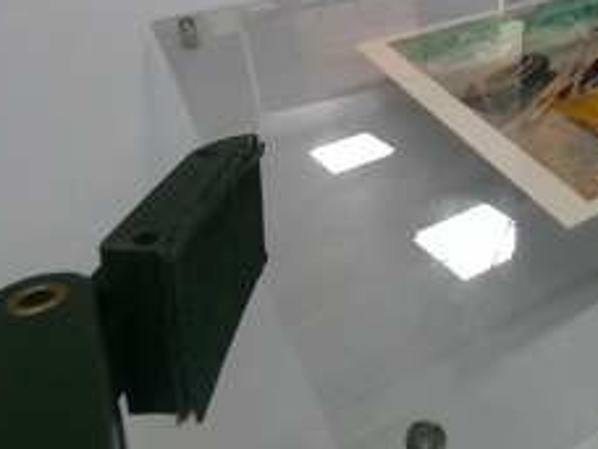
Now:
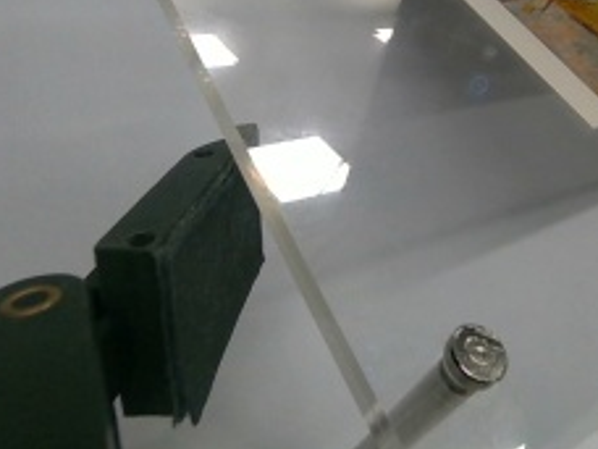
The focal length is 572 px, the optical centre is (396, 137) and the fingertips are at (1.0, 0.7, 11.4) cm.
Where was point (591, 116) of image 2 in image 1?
[568, 217]
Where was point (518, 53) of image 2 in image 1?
[505, 175]
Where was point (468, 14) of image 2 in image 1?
[464, 151]
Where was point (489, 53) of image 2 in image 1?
[480, 182]
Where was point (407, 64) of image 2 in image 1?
[407, 218]
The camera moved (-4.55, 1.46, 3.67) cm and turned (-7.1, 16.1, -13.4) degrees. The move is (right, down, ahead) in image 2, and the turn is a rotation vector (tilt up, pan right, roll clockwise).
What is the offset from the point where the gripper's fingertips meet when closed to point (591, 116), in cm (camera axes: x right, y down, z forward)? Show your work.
In image 1: (568, 217)
Lens distortion: small
Corrected for the turn = (568, 217) rotated by (7.1, -16.1, 13.4) degrees = (389, 162)
Parallax in x = 389 - 591 = -202 px
Pixels from centre = 389 - 396 = -7 px
Depth = (focal length * move right - pixels from centre * move ahead) / parallax = (572 * (-4.55) - (-7) * 3.67) / (-202) = (-2602.6 - (-25.69)) / (-202) = -2576.91 / (-202) = 12.8 cm
Right of the camera = (x - centre x) * depth / focal length = (591 - 396) * 12.8 / 572 = 4.4 cm
Down from the camera = (y - centre y) * depth / focal length = (116 - 137) * 12.8 / 572 = -0.5 cm
Offset = (right, down, depth) - fingertips = (4.4, -0.5, 12.8) - (1.0, 0.7, 11.4) = (3.4, -1.2, 1.4) cm
If I closed now, would that point be between the fingertips? no
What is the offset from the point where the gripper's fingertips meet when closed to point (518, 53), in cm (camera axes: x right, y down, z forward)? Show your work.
In image 1: (505, 175)
Lens distortion: small
Corrected for the turn = (505, 175) rotated by (7.1, -16.1, 13.4) degrees = (341, 109)
Parallax in x = 341 - 518 = -177 px
Pixels from centre = 341 - 396 = -55 px
Depth = (focal length * move right - pixels from centre * move ahead) / parallax = (572 * (-4.55) - (-55) * 3.67) / (-177) = (-2602.6 - (-201.85)) / (-177) = -2400.75 / (-177) = 13.6 cm
Right of the camera = (x - centre x) * depth / focal length = (518 - 396) * 13.6 / 572 = 2.9 cm
Down from the camera = (y - centre y) * depth / focal length = (53 - 137) * 13.6 / 572 = -2.0 cm
Offset = (right, down, depth) - fingertips = (2.9, -2.0, 13.6) - (1.0, 0.7, 11.4) = (1.9, -2.7, 2.2) cm
If I closed now, would that point be between the fingertips? no
